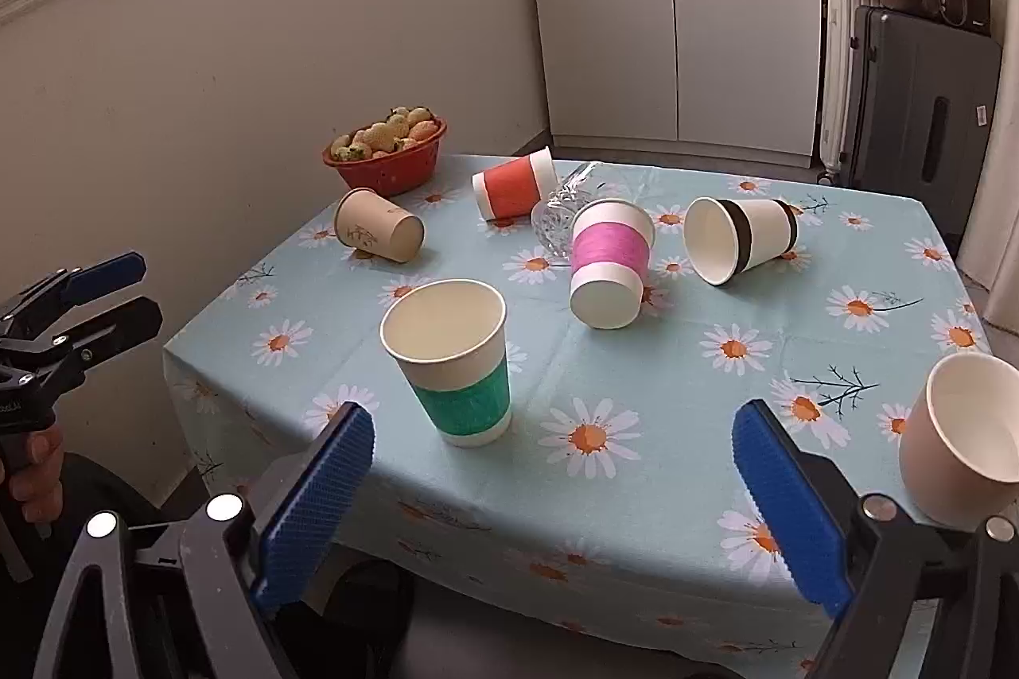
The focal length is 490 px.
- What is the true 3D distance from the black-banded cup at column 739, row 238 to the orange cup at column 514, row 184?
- 253 millimetres
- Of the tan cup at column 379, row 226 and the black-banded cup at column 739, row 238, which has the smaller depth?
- the black-banded cup
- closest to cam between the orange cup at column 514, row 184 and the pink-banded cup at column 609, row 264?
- the pink-banded cup
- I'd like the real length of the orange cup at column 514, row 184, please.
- 93 millimetres
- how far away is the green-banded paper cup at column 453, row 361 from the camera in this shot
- 251 millimetres
